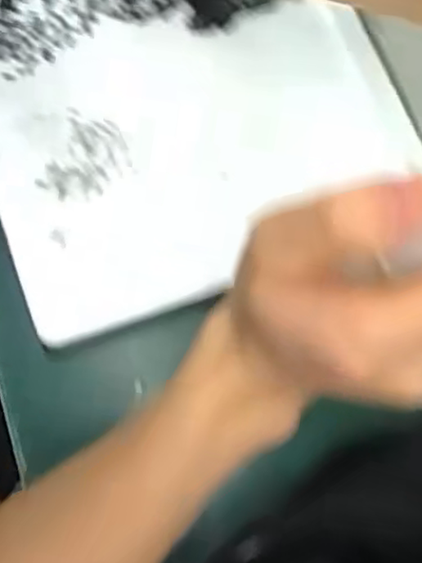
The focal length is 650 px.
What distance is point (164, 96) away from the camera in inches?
15.74

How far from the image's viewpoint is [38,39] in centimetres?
39.9

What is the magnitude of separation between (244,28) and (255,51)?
18 mm

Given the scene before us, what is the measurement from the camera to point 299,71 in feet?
1.335

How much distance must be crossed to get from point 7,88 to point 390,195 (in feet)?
0.941

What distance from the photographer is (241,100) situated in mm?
402

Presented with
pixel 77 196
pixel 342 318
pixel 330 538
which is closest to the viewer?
pixel 342 318

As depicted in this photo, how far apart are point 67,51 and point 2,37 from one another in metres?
0.042

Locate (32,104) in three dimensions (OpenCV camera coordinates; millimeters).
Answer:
(-110, -109, 388)

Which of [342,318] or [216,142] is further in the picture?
[216,142]

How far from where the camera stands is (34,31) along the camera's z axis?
0.399 metres

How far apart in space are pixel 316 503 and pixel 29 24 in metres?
0.331

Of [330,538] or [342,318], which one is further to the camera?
[330,538]

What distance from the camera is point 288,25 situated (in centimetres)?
41.6

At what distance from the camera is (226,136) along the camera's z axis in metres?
0.397

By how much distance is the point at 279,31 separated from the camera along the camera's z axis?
1.360 ft

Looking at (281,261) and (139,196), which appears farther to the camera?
(139,196)

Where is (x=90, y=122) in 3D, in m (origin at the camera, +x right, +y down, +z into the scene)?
(-0.074, -0.098, 0.390)

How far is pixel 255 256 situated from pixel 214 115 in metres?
0.199

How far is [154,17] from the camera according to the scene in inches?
16.12

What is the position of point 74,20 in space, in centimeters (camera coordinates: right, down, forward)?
(-8.8, -16.7, 40.3)

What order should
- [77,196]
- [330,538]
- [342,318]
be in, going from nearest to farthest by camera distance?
[342,318] < [330,538] < [77,196]

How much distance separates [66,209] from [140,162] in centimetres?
5.3
